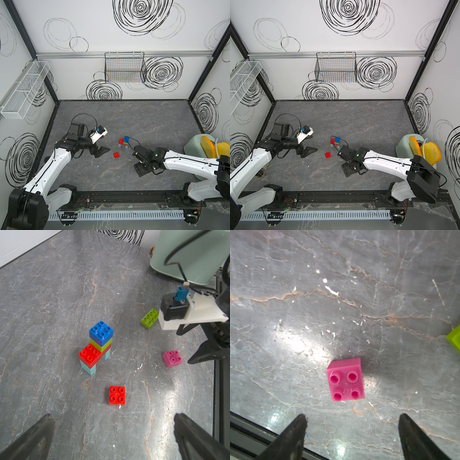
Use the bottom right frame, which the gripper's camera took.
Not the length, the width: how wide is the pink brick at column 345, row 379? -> 31 mm
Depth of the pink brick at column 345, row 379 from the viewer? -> 117 mm
